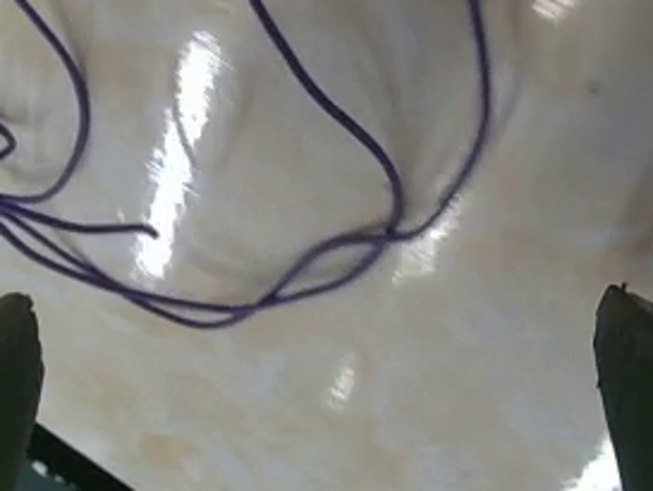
Question: Compute the depth of the spot at pixel (441, 247) in camera coordinates.
[a] 0.331 metres [b] 0.170 metres
Answer: b

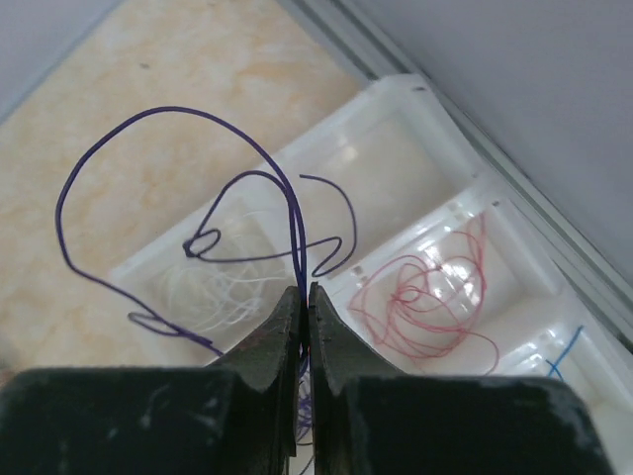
Question: Compute the depth of the spot at pixel (617, 239) in camera coordinates.
[a] 0.191 metres [b] 0.360 metres
Answer: b

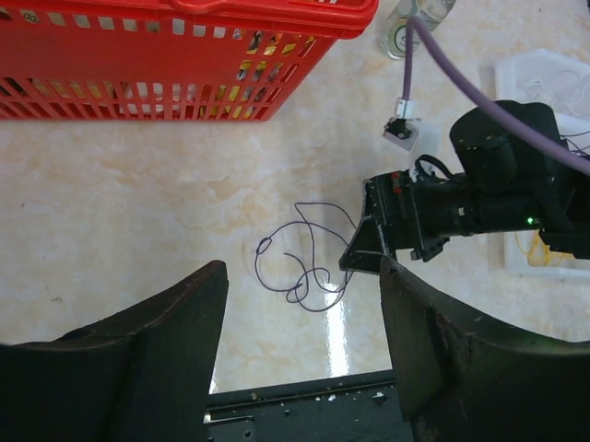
Question: Compute the depth of the spot at pixel (142, 355) in camera coordinates.
[a] 0.041 metres [b] 0.072 metres
Answer: b

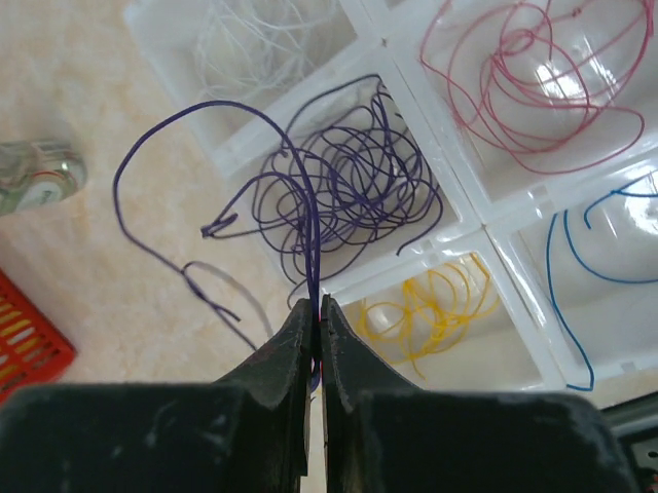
Question: Compute the depth of the spot at pixel (157, 150) in camera coordinates.
[a] 0.804 metres [b] 0.394 metres
Answer: b

